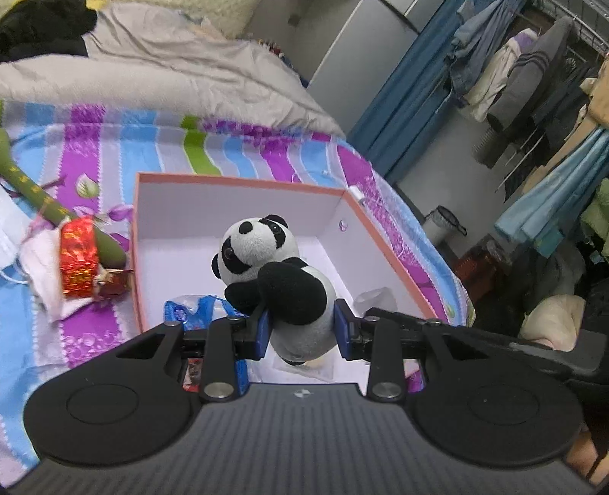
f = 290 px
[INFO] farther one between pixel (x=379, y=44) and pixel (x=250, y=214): pixel (x=379, y=44)
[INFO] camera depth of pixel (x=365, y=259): 447 mm
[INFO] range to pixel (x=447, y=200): 2081 mm
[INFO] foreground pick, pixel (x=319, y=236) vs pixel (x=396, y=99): pixel (x=319, y=236)
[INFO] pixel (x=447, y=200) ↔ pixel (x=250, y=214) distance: 2085 mm
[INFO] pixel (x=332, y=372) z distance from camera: 363 mm
